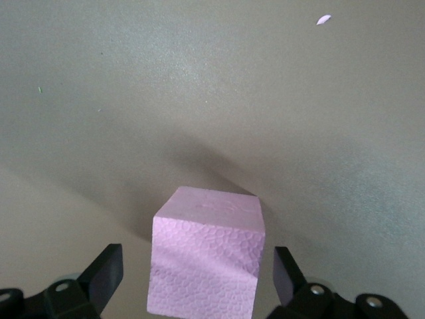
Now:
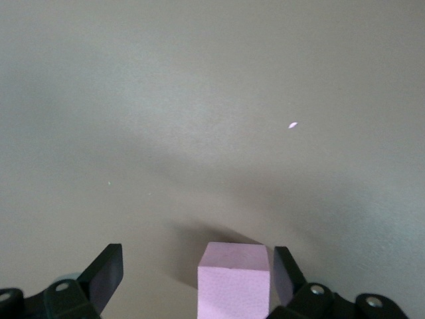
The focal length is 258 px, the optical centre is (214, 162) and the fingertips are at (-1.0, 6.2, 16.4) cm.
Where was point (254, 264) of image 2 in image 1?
[241, 220]
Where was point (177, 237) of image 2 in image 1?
[136, 176]
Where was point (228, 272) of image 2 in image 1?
[201, 228]
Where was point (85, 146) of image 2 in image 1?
out of view
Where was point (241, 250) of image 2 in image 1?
[224, 201]
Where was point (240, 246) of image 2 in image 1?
[223, 195]
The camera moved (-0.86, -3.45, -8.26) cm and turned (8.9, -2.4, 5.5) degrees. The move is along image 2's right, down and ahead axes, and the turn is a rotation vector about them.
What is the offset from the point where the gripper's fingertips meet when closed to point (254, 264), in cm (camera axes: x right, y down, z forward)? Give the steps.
Same point in image 1: (241, 220)
Lens distortion: small
With the camera's turn undone = (241, 220) rotated by (-8.9, 2.4, -5.5) degrees = (261, 261)
Shift in x = 261 - 254 = 7 px, too small to triangulate
Depth by eye ≈ 22.4 cm
Right of the camera = (x - centre x) × depth / focal length = (254 - 214) × 22.4 / 258 = 3.5 cm
Down from the camera = (y - centre y) × depth / focal length = (264 - 162) × 22.4 / 258 = 8.9 cm
Offset = (right, down, depth) - fingertips = (3.5, 8.9, 22.4) - (-1.0, 6.2, 16.4) = (4.5, 2.7, 6.0) cm
Is that point where the fingertips would close? no
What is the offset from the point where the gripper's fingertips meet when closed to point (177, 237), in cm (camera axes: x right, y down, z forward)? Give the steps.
Same point in image 1: (136, 176)
Lens distortion: small
With the camera's turn undone = (136, 176) rotated by (-8.9, 2.4, -5.5) degrees = (150, 223)
Shift in x = 150 - 177 = -27 px
Pixels from centre = 150 - 214 = -64 px
Depth = (focal length × move right - pixels from centre × move ahead) / shift = (258 × (-0.86) - (-64) × (-8.26)) / (-27) = (-221.88 - 528.64) / (-27) = -750.52 / (-27) = 27.8 cm
Right of the camera = (x - centre x) × depth / focal length = (177 - 214) × 27.8 / 258 = -4.0 cm
Down from the camera = (y - centre y) × depth / focal length = (237 - 162) × 27.8 / 258 = 8.1 cm
Offset = (right, down, depth) - fingertips = (-4.0, 8.1, 27.8) - (-1.0, 6.2, 16.4) = (-3.0, 1.9, 11.4) cm
Is that point where the fingertips would close? no
